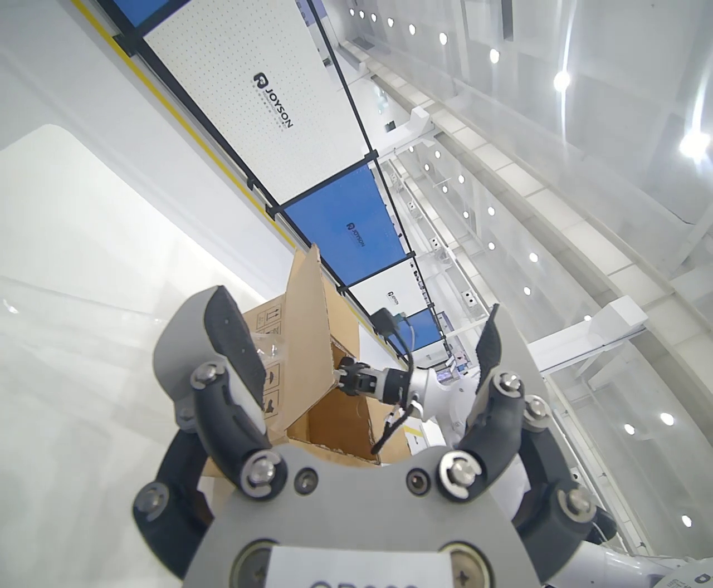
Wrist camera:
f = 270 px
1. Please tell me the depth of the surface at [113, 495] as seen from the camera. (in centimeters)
25.1 cm.
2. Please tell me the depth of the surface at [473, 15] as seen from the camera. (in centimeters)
442.8 cm.
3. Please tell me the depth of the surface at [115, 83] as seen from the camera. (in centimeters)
130.9 cm.
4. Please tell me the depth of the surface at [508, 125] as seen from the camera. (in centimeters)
515.8 cm.
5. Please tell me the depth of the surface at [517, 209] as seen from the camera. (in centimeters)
573.9 cm.
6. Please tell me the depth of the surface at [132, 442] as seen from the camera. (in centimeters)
29.1 cm.
